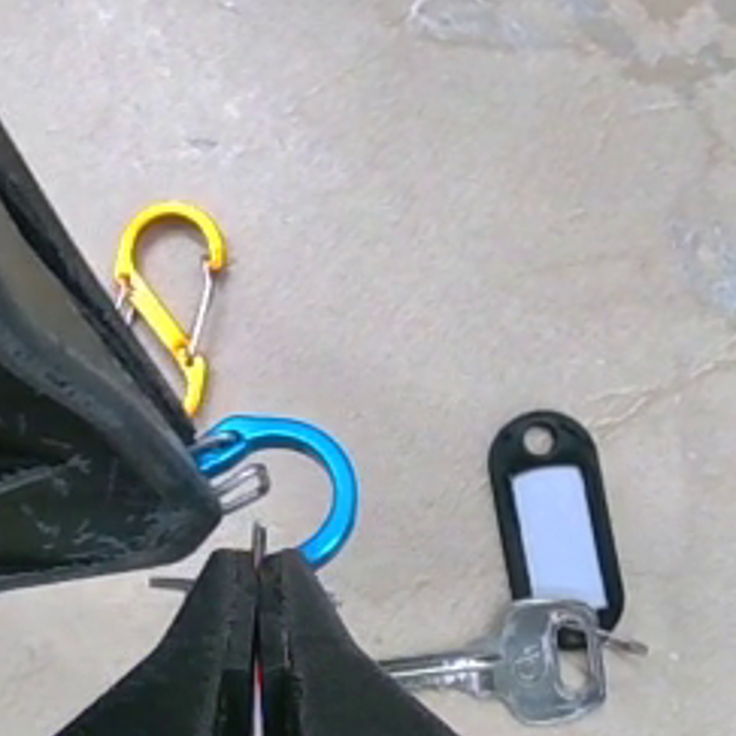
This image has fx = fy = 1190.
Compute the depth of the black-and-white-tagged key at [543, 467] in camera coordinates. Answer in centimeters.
The black-and-white-tagged key at [543, 467] sits about 24 cm away.
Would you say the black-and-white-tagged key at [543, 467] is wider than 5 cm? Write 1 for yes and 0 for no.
0
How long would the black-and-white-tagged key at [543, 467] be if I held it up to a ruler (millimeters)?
I make the black-and-white-tagged key at [543, 467] about 38 mm.
